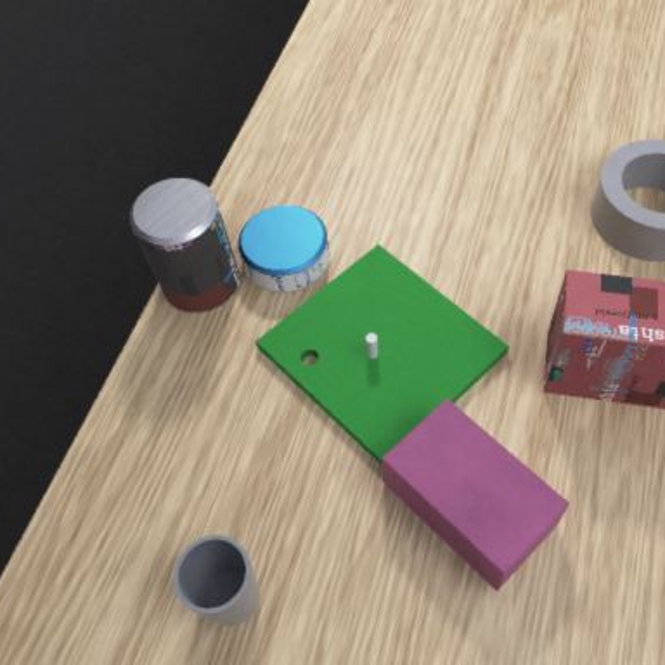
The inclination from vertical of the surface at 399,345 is 90 deg.
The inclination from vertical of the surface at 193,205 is 90 deg.
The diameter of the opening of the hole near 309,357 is 16mm.
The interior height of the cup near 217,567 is 67mm.
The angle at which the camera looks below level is 58 deg.
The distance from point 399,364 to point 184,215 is 221mm.
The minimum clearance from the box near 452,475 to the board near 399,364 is 8mm.
